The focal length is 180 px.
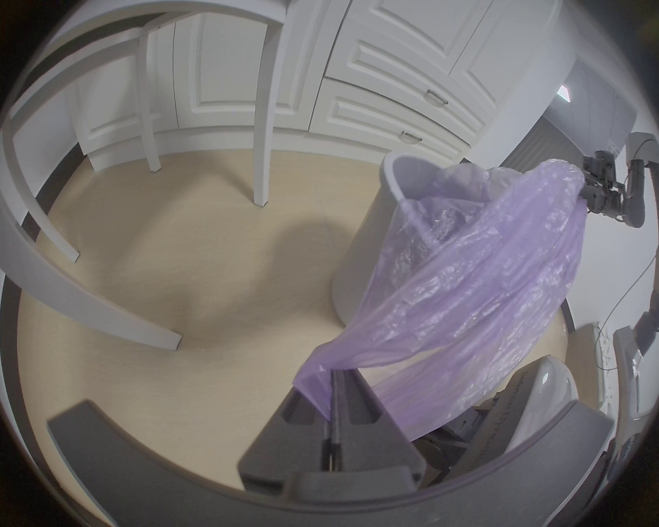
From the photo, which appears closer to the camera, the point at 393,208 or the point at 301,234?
the point at 393,208

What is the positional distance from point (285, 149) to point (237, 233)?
1.278 feet

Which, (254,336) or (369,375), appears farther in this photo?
(369,375)

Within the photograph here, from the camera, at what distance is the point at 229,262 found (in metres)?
0.30

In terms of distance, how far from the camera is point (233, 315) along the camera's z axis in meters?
0.26

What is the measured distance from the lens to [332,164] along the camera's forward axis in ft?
1.89

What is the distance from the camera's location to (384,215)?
0.14 meters

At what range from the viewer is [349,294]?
24.9cm

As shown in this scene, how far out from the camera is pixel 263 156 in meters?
0.28

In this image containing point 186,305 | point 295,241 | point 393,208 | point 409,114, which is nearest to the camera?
point 393,208

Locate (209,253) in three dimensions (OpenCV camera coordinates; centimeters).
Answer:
(-22.7, -2.0, 29.8)

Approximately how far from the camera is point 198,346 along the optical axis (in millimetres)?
220

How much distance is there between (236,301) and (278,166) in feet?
1.37

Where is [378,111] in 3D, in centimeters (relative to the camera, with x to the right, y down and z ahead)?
(16.3, -50.7, 46.7)

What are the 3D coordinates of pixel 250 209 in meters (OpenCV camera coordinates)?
(-0.179, -0.124, 0.376)

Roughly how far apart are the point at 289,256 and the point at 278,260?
0.02 meters

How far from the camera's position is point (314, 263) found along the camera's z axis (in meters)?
0.36

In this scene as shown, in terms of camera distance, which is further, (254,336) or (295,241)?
(295,241)

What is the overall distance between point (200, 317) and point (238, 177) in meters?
0.37

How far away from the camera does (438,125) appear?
52.6 centimetres

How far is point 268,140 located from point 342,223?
0.25 metres

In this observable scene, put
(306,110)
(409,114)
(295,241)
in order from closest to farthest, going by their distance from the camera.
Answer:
1. (295,241)
2. (306,110)
3. (409,114)

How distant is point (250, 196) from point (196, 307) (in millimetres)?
280
